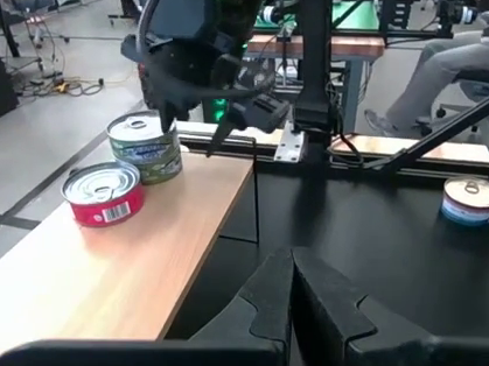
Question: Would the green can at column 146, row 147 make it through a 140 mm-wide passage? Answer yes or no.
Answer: Yes

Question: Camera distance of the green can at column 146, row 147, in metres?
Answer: Approximately 0.448 m

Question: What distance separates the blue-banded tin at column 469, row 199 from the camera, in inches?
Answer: Approximately 23.9 in

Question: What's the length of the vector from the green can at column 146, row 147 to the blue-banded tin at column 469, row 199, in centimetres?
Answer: Approximately 50.3 cm

